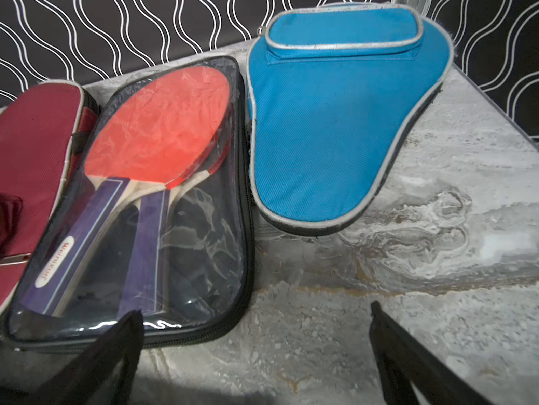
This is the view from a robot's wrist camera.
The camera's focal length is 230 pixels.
Vertically, in the tool's frame, how far is it from the tool tip's line to the teal cover near (x=331, y=119), in cm? Use signs: + is down.
-5.8

Right or left: which way to slide the gripper toward the maroon cover near (x=11, y=154)?
left

How far must you still advance to be level with the teal cover near (x=331, y=119), in cm?
12.9

What lateral correction lines the TCP up with the teal cover near (x=331, y=119), in cm? Positive means right.
5.4

Distance the end effector must still advance to draw level with the maroon cover near (x=11, y=154), in cm?
15.9

